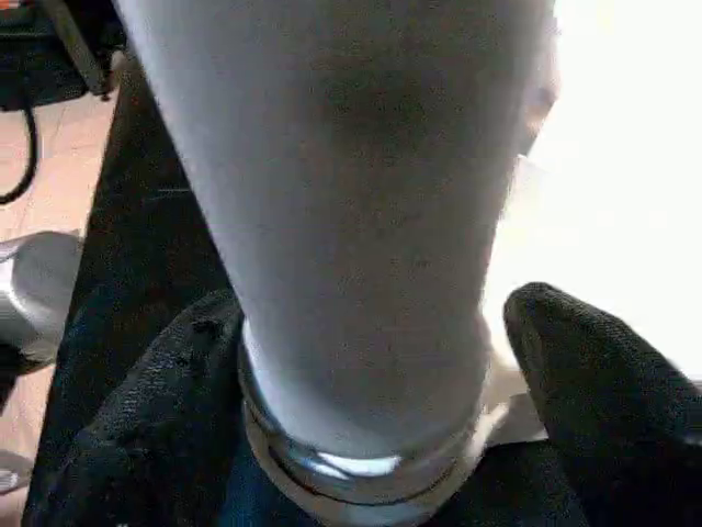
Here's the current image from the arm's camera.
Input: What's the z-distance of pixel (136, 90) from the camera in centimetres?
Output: 25.1
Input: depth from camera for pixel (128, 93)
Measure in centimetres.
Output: 25.1
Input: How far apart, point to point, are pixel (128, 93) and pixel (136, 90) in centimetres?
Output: 0.5
